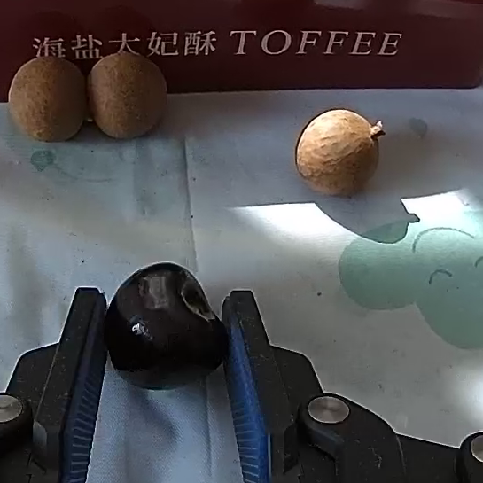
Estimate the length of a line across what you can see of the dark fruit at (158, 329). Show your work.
Physical span ≈ 2.6 cm
Opposite edges: (129, 277), (190, 384)
Apparent span = √((190 − 129)² + (384 − 277)²) = 123 px
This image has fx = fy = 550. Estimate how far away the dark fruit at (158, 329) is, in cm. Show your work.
Depth = focal length × physical span / apparent span = 550 × 2.6 / 123 = 11.6 cm
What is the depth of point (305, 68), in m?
0.18
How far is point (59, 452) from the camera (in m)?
0.07
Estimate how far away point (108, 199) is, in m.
0.15
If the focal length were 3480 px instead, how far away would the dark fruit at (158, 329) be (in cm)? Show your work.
Depth = focal length × physical span / apparent span = 3480 × 2.6 / 123 = 73.6 cm
